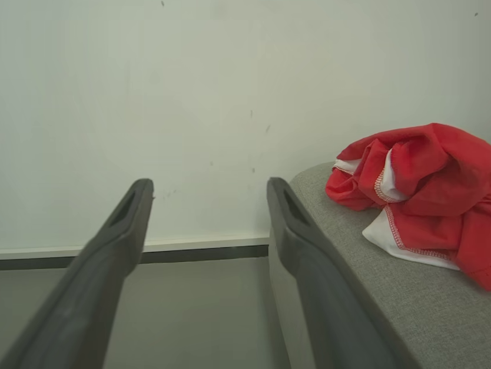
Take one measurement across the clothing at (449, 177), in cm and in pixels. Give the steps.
True size ≈ 12.6 cm
Edge pixels: (419, 261), (466, 132)
Size in the image = √((466 − 419)² + (261 − 132)²) = 137 px
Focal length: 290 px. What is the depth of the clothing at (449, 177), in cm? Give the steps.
Distance = focal length × true size ÷ size in the image = 290 × 12.6 ÷ 137 = 26.7 cm
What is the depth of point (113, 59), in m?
0.52
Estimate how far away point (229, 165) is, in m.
0.63
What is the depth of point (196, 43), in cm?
51.5
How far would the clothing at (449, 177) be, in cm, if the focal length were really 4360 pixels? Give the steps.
Distance = focal length × true size ÷ size in the image = 4360 × 12.6 ÷ 137 = 401.0 cm
